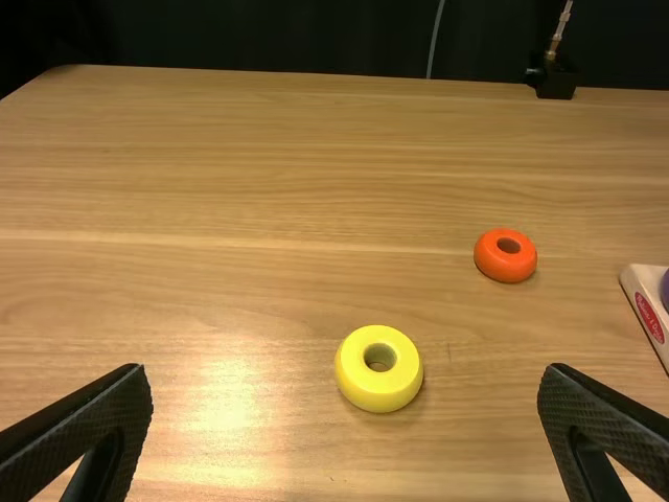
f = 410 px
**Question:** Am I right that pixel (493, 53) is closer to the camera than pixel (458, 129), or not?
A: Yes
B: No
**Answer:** B

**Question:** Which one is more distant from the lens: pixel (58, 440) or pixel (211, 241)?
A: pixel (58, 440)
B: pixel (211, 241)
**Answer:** B

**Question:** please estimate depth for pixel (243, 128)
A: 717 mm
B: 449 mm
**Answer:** B

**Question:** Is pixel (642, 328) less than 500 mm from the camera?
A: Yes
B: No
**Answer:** A

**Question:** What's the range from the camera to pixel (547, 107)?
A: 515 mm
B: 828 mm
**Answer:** A

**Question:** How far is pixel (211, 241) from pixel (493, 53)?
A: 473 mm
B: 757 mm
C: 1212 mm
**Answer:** A

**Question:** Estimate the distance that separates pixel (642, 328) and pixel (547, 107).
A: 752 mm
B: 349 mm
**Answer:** B

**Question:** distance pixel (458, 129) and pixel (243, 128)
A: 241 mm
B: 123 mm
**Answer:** A

